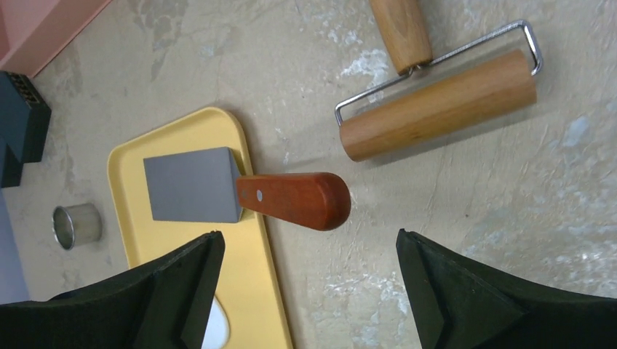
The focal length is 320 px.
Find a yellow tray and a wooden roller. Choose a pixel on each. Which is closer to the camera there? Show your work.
Yellow tray: pixel (207, 130), depth ~ 29.8 cm
Wooden roller: pixel (491, 90), depth ~ 15.7 cm
Comparison: 15.7 < 29.8
Closer: wooden roller
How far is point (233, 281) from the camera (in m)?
0.306
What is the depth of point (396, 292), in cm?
22.6
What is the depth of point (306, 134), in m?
0.247
